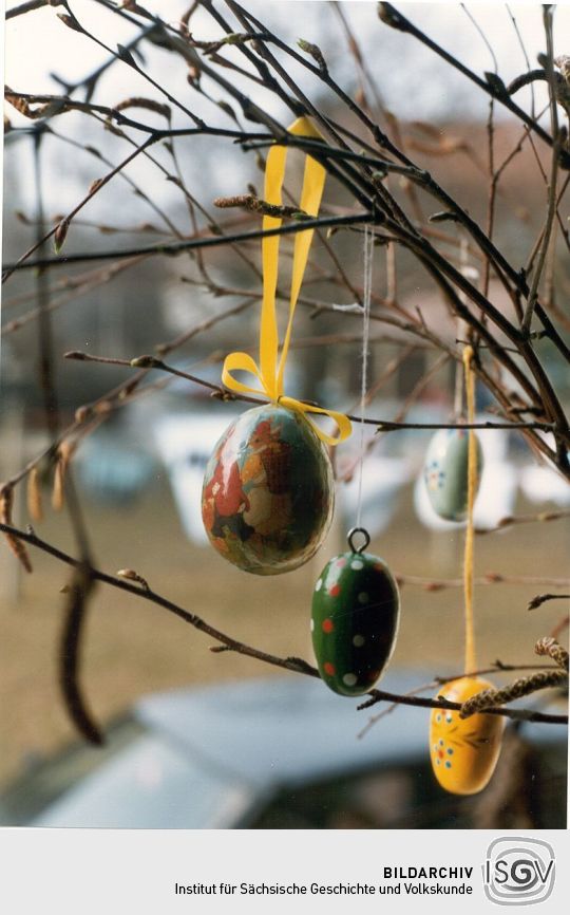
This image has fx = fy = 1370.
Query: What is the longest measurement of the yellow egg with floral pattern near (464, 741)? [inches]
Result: 1.7in
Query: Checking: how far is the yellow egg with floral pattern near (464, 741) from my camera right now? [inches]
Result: 20.2in
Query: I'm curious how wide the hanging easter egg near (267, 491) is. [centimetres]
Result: 4.5cm
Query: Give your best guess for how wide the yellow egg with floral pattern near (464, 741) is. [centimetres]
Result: 2.7cm
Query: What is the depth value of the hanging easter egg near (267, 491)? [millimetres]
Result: 472mm
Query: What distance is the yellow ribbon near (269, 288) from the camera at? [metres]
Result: 0.481m
